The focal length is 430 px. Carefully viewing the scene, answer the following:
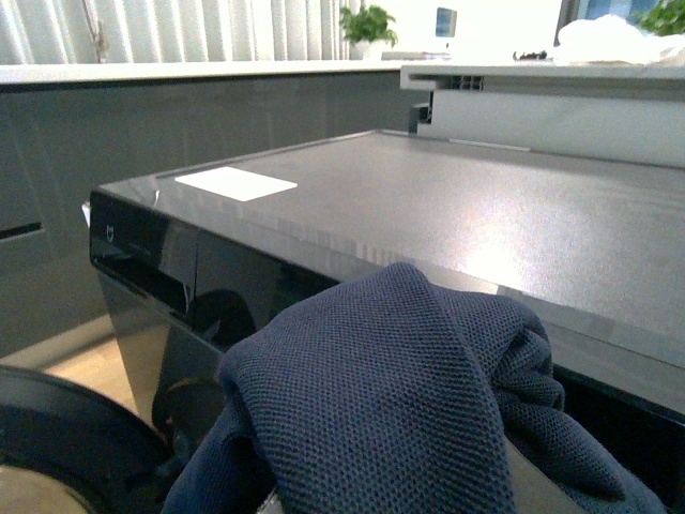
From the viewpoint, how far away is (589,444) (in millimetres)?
90

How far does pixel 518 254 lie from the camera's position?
0.921 feet

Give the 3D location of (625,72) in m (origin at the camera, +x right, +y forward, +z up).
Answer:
(0.361, 0.538, 0.242)

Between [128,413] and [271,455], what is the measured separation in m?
0.49

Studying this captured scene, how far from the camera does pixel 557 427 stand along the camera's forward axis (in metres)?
0.09

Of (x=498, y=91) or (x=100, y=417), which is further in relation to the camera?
(x=498, y=91)

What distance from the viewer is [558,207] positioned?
0.37 metres

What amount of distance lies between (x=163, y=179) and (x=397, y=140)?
38.2cm

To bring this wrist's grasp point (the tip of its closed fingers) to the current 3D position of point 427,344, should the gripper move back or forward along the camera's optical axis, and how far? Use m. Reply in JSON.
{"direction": "back", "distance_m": 0.028}

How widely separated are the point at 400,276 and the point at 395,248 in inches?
7.87

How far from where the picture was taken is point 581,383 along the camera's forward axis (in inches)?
6.64

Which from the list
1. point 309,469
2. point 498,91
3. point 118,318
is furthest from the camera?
point 498,91

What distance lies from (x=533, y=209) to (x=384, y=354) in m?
0.34

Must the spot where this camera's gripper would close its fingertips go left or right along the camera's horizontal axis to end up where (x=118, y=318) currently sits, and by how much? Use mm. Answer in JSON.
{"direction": "left", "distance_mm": 254}

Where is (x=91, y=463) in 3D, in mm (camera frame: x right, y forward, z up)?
(-267, 449, -214)

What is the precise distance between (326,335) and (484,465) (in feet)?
0.11

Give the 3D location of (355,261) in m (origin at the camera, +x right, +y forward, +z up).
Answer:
(0.008, 0.266, 0.000)

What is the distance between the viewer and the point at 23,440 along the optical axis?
41.3 cm

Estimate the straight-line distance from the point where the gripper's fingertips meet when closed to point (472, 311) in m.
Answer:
0.03

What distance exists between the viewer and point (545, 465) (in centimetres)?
9.0

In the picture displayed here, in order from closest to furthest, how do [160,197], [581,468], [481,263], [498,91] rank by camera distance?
[581,468] < [481,263] < [160,197] < [498,91]

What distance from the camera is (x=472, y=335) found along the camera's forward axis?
0.272ft

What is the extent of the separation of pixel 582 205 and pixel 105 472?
1.826 ft

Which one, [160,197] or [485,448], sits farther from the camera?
[160,197]

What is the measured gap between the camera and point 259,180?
1.500ft

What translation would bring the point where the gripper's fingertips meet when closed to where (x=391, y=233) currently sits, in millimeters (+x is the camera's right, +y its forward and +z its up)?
(28, 213, 43)

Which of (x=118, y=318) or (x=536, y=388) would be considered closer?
(x=536, y=388)
